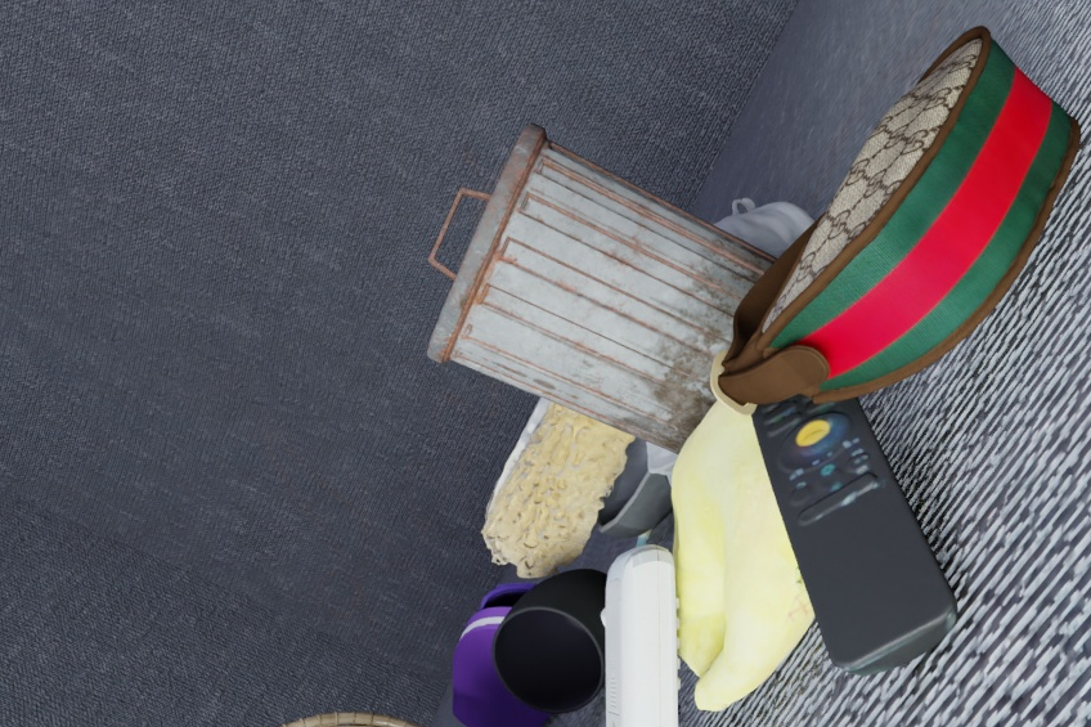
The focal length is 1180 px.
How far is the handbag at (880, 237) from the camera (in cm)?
44.7
